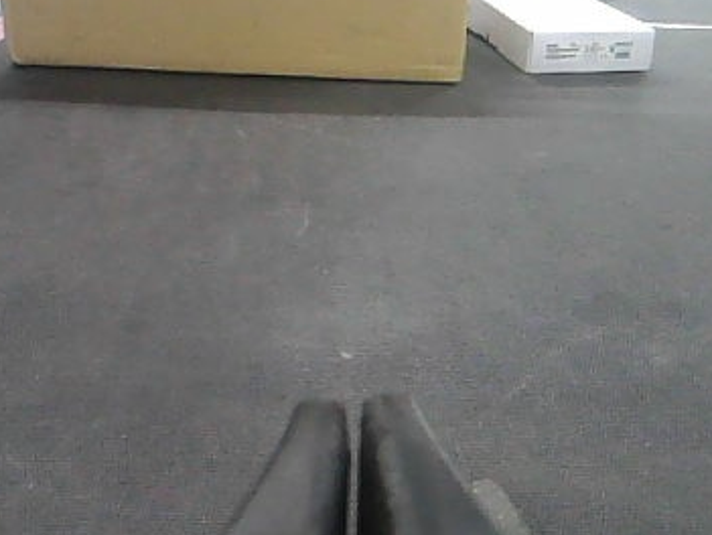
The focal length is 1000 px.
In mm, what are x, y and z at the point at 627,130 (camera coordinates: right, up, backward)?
(238, 120, -875)

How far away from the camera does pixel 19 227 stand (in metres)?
0.634

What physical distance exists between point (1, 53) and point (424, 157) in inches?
20.83

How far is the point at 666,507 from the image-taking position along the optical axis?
1.311 feet

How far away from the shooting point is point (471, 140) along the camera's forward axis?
0.833 metres

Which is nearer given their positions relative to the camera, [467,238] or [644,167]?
[467,238]

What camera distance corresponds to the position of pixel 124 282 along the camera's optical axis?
22.30 inches

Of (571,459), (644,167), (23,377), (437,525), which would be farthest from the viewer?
(644,167)

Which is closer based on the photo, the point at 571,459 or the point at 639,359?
the point at 571,459

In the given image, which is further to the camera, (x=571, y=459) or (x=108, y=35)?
(x=108, y=35)

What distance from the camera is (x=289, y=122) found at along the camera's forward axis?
2.826 feet

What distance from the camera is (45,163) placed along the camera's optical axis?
74.7cm

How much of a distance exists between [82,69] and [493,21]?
46.9cm

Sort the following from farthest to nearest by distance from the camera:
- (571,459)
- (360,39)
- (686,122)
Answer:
(360,39), (686,122), (571,459)

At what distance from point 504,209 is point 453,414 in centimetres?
26.5

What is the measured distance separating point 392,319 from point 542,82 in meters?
0.562

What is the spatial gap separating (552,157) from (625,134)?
0.332 ft

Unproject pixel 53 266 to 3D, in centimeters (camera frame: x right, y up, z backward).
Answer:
(-17.6, 0.1, -58.4)

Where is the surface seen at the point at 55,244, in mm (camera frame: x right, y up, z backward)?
(-183, 14, -612)

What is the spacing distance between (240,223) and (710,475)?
0.341 metres

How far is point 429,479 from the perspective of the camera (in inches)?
3.92

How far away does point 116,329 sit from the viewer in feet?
1.693

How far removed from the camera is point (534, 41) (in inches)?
40.98
